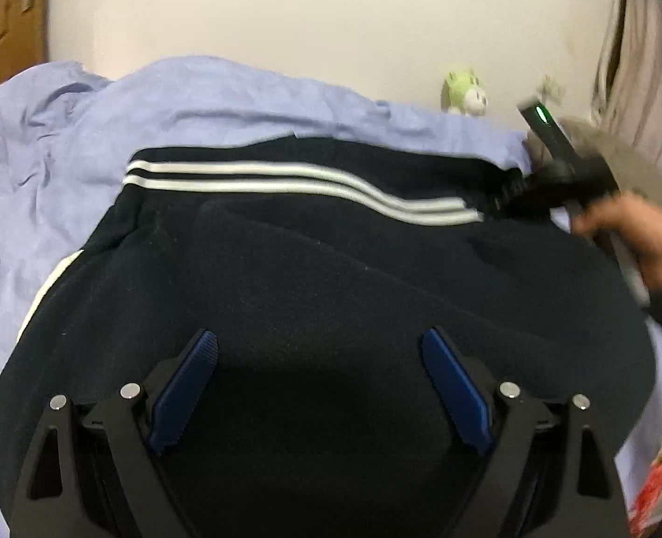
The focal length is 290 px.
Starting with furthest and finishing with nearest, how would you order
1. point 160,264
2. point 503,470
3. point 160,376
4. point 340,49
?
point 340,49 > point 160,264 > point 160,376 > point 503,470

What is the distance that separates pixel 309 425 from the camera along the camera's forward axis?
93mm

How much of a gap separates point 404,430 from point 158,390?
0.274 feet

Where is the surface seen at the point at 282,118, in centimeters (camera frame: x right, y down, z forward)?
(-5.3, -16.7, 28.5)

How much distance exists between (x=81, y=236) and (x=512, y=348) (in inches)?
13.99

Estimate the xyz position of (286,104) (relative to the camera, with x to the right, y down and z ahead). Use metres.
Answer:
(-0.053, -0.199, 0.305)

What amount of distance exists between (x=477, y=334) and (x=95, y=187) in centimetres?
37.4

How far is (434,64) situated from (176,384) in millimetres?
924

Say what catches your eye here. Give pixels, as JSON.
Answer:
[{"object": "pale blue bed sheet", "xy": [17, 200]}]

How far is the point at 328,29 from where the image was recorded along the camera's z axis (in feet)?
1.811

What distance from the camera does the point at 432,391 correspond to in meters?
0.100

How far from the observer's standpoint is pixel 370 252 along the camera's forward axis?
0.156 metres

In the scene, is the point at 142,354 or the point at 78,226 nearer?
the point at 142,354

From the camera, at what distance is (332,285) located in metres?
0.130

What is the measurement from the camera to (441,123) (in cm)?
45.8

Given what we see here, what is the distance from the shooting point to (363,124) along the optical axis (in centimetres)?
33.8

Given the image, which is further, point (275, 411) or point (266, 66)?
point (266, 66)

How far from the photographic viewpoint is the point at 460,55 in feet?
2.035
